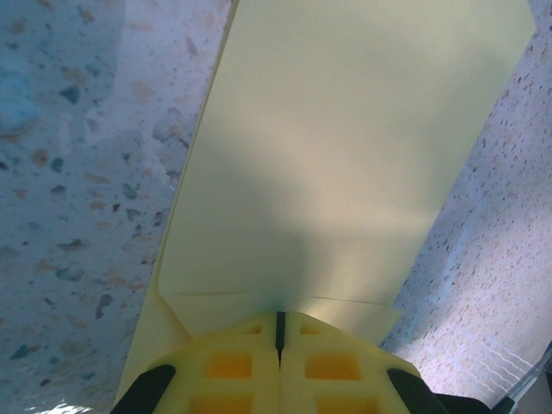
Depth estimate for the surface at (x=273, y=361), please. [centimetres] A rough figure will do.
~6 centimetres.

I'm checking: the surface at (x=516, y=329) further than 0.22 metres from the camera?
Yes.

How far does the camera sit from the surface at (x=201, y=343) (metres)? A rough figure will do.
~0.07 metres.

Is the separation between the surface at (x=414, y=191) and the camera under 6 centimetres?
No.

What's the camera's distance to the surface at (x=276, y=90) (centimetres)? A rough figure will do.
~7 centimetres.

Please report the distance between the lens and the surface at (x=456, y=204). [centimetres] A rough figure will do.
~13 centimetres.

